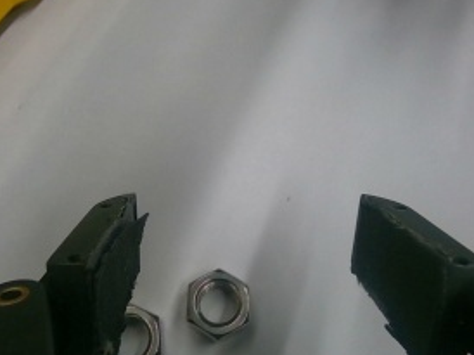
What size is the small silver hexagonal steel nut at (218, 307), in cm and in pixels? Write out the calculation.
True span ≈ 2.1 cm
Opposite edges: (218, 271), (218, 338)
Apparent span = 338 - 271 = 67 px
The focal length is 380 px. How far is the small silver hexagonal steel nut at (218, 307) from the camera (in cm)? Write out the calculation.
Distance = focal length × true span / apparent span = 380 × 2.1 / 67 = 11.9 cm
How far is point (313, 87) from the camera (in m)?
0.17
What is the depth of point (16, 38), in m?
0.19
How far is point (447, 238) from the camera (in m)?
0.08
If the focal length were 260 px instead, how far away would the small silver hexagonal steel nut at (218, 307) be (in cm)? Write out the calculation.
Distance = focal length × true span / apparent span = 260 × 2.1 / 67 = 8.1 cm
